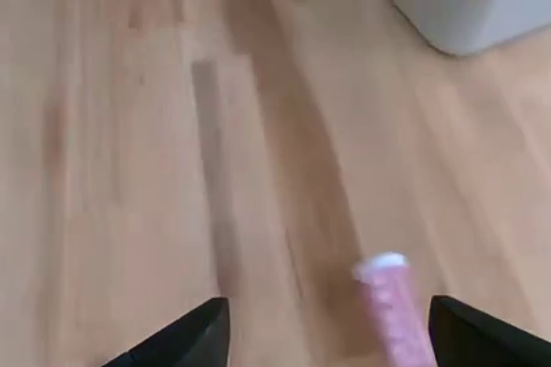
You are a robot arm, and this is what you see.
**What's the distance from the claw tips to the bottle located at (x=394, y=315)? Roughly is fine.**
0.14 m

